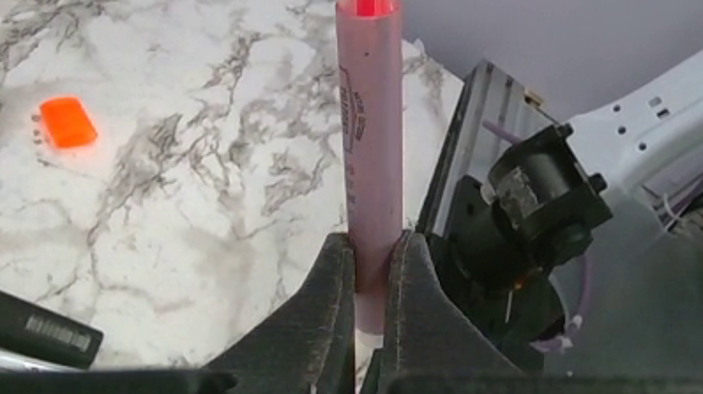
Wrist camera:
Q1. With x growing to the right, is centre_x minus the orange cap at 66,122's x less than zero?
A1. no

Q2. I want a half-size crop that includes the orange cap at 66,122. Which half do I discard, right or left?
A2. right

